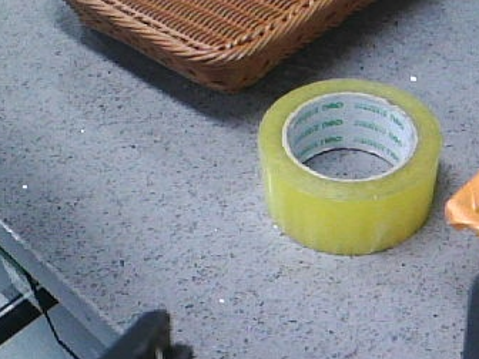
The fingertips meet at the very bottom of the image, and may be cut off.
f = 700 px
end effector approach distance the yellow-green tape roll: 26.2 cm
